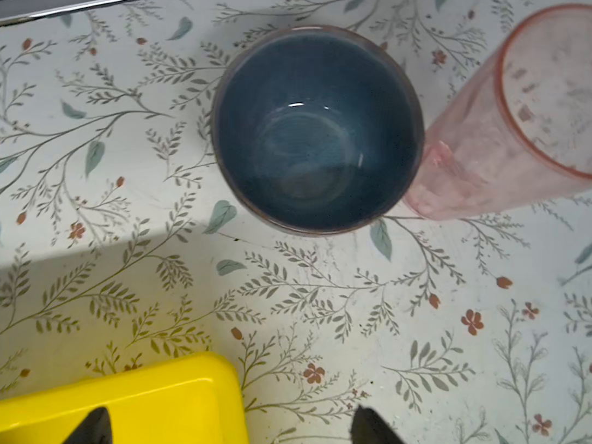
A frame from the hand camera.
Distance of the dark blue bowl near (316, 133) from camera < 20 inches?
=> yes
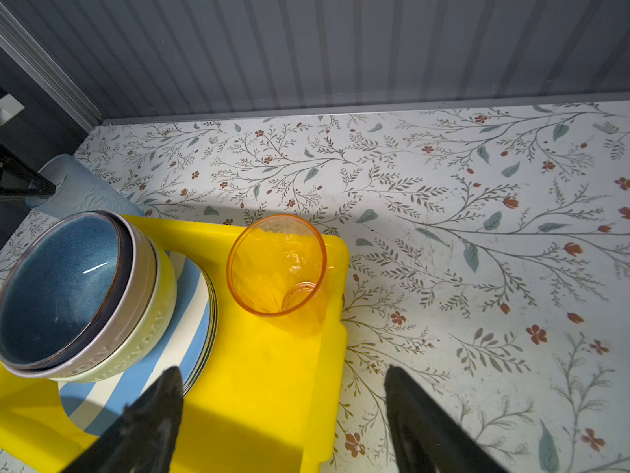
Distance of the spot at pixel (375, 161) from camera < 8 inches?
=> no
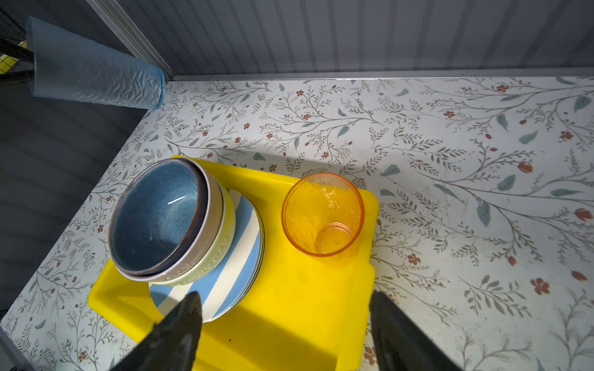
Distance of the pale green bowl near (223, 253) from camera < 30 inches?
=> yes
